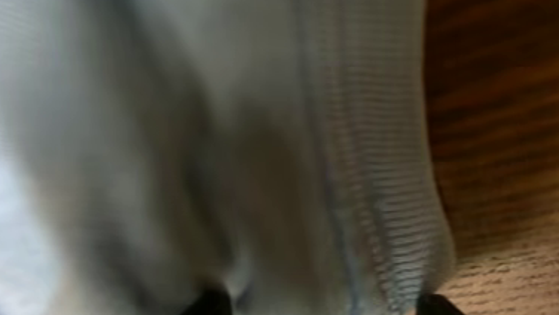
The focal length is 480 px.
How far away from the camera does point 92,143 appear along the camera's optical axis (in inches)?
4.06

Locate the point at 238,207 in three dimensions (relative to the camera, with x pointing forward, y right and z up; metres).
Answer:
(0.099, -0.008, -0.010)

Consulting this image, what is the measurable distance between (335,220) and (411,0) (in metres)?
0.043

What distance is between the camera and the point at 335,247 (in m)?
0.097

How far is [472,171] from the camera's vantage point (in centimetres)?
8.9

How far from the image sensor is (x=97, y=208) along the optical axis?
110mm

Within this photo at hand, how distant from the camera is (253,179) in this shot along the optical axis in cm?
9.6

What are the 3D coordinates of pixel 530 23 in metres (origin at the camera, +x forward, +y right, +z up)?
(0.074, 0.041, 0.022)

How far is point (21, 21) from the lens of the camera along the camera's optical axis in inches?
3.78

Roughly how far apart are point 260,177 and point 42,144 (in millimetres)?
49

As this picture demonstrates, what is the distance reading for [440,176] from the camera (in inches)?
3.57

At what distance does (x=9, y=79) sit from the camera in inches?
4.03

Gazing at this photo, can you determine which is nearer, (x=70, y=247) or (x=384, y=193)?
(x=384, y=193)

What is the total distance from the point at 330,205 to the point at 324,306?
0.082ft

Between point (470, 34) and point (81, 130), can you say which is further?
point (81, 130)

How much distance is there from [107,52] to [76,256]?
0.051m

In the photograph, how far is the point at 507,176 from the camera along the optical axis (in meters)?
0.087

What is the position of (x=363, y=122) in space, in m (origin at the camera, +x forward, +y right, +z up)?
(0.087, 0.015, 0.006)

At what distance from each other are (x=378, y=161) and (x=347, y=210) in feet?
0.038

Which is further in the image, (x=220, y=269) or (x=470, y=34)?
(x=220, y=269)
